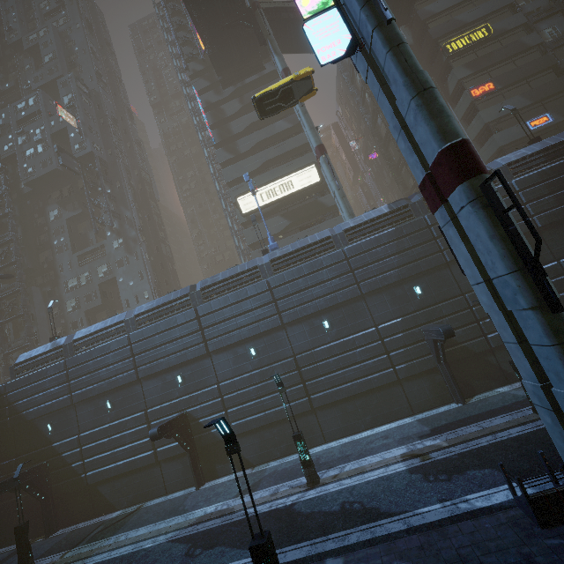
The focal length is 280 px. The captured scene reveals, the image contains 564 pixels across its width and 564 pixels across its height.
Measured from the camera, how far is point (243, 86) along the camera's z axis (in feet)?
126

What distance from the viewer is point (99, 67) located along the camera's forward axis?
49.7 metres

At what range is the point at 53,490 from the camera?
2139cm

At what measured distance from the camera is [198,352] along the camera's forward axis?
69.2 ft

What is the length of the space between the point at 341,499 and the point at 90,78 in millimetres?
65490

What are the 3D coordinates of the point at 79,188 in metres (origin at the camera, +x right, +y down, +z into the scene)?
(-31.33, -14.54, 43.69)

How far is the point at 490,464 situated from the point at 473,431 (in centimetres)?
313

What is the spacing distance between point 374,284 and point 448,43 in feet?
104

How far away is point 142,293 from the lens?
38.8 metres

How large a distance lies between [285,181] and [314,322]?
2048cm

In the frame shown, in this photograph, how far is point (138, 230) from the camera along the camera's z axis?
41.7 metres

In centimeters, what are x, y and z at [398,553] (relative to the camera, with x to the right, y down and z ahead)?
(348, 811, 841)

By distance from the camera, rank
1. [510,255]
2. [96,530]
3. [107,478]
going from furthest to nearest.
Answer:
[107,478] → [96,530] → [510,255]

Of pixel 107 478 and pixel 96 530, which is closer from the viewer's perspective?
pixel 96 530

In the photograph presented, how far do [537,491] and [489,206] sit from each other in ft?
29.7

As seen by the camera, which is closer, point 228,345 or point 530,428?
point 530,428

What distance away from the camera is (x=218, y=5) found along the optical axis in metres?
29.0

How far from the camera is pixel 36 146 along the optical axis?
42.8m

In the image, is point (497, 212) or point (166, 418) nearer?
point (497, 212)

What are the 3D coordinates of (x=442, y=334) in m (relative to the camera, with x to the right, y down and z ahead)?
(8.59, 2.80, 15.05)

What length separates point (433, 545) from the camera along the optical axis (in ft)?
27.2

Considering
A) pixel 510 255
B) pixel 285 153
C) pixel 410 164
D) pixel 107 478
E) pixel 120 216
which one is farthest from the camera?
pixel 120 216

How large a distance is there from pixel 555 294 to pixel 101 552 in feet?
75.7
